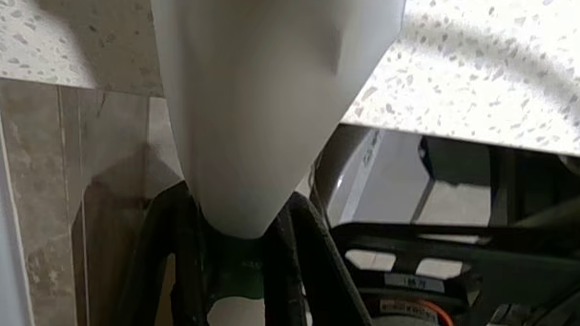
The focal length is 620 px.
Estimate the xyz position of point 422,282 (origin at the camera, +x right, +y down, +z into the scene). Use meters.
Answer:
(0.086, 0.081, 0.437)

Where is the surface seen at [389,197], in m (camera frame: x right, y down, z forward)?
(0.173, 0.066, 1.193)

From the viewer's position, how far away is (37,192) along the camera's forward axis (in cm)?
64.6

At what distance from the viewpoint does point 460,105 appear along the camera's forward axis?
272 mm

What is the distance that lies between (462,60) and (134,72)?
128mm

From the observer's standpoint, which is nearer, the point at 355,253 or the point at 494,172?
the point at 355,253

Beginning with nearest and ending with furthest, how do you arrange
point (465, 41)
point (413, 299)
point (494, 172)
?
1. point (465, 41)
2. point (413, 299)
3. point (494, 172)

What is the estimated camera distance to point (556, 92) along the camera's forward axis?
0.882 ft

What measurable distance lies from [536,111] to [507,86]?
0.02 m

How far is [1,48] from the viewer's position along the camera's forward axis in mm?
249

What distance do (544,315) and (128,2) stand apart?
36.6 centimetres

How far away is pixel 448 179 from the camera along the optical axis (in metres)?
1.16

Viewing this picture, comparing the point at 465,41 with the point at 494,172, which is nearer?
the point at 465,41

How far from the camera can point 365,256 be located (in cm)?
44.1

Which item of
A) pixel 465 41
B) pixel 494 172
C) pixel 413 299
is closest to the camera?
pixel 465 41

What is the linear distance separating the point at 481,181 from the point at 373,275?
0.76 meters

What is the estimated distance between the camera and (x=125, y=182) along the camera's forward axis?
1078 mm

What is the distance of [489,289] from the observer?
0.45 m

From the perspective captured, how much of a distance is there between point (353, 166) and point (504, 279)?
673 millimetres

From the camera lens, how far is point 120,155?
38.56 inches

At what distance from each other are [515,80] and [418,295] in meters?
0.21

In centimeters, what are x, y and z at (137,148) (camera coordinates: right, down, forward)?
(-29.6, -3.0, 117.7)
